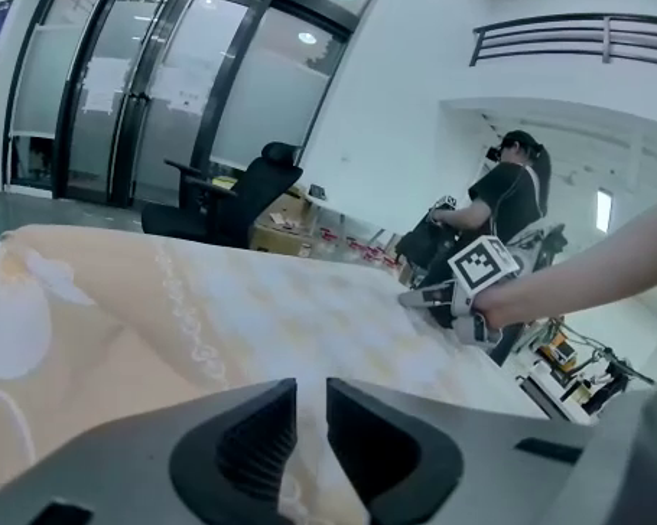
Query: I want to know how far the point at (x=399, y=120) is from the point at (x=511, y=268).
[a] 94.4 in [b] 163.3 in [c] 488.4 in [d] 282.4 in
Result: a
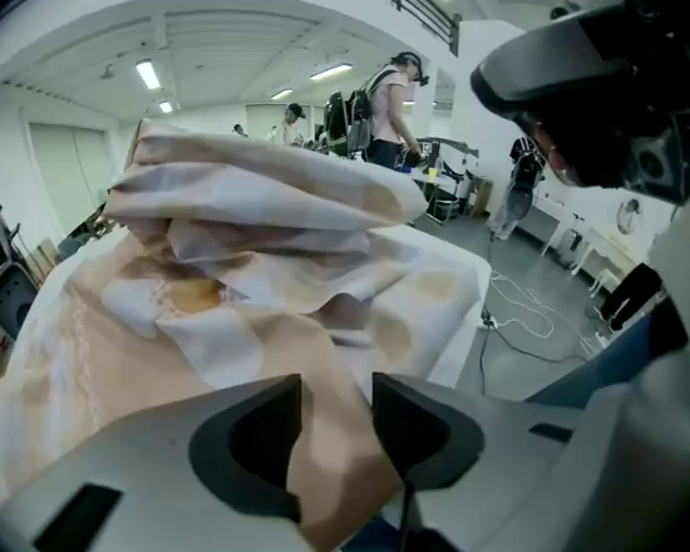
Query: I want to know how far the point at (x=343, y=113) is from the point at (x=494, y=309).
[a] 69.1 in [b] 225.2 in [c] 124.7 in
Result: a
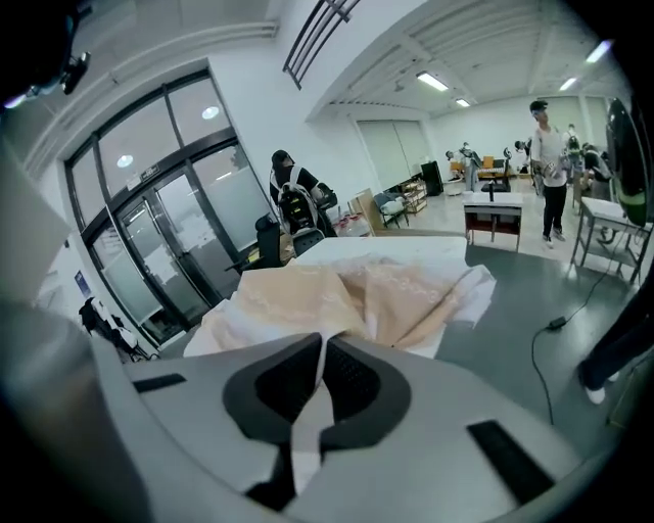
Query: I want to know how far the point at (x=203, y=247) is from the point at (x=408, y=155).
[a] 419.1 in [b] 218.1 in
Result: b
